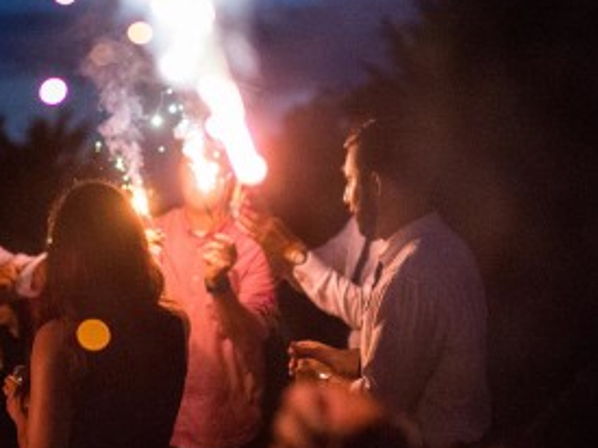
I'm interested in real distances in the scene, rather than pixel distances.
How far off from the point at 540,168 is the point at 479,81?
11.3 m

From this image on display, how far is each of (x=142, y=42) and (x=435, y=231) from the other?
142 inches

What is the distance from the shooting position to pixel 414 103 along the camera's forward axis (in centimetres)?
2448

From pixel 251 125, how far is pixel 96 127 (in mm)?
1422

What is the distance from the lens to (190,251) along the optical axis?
20.2 ft

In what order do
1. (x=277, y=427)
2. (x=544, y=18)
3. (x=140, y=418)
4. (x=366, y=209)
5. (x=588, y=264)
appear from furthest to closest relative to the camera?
(x=544, y=18), (x=588, y=264), (x=366, y=209), (x=140, y=418), (x=277, y=427)

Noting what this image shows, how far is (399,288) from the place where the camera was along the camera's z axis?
470 centimetres

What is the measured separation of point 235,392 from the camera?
5.74 metres

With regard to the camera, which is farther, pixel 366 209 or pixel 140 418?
pixel 366 209

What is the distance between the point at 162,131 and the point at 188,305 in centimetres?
127

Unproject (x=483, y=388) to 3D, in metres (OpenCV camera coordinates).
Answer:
(0.79, 0.71, 4.77)

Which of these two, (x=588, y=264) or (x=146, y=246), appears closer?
(x=146, y=246)

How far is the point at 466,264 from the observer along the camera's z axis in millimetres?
4865

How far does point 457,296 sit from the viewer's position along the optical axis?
4.73 m

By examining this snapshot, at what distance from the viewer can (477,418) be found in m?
4.75

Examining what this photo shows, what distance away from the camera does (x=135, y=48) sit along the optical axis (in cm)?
832

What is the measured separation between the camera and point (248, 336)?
5.85 metres

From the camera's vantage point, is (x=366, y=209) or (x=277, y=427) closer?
(x=277, y=427)

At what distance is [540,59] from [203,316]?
7.52 m

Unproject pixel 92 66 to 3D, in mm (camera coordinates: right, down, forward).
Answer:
(-1600, -1229, 8149)

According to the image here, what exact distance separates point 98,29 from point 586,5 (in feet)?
33.8

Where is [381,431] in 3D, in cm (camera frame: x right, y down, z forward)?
(14, 35, 184)

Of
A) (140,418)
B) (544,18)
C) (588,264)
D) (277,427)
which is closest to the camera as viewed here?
(277,427)
